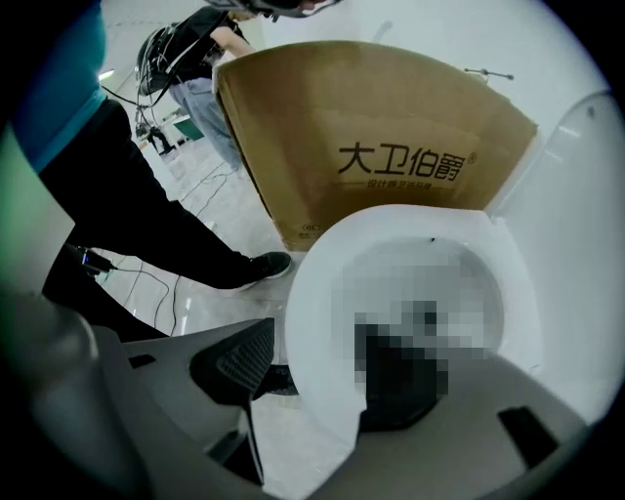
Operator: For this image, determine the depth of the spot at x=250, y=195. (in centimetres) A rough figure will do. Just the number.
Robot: 95
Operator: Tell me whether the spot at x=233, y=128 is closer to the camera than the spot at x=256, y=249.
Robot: Yes
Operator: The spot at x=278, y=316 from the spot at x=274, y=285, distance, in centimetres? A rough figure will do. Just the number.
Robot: 13
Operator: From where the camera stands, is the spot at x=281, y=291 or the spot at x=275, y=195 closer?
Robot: spot at x=275, y=195
